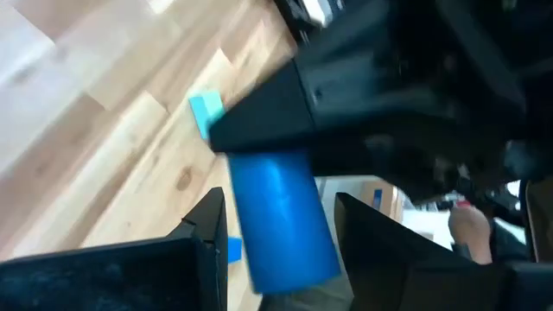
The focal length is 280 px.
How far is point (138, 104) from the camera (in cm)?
32.9
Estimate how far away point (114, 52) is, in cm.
30.8
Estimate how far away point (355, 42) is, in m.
0.085
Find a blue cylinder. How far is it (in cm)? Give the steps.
Location: (290, 251)
Edges: (270, 153), (298, 289)
Span in the image = √((298 - 270)² + (289 - 153)²) = 139 px
True span ≈ 4.2 cm
Depth = focal length · true span / span in the image = 280 · 4.2 / 139 = 8.5 cm
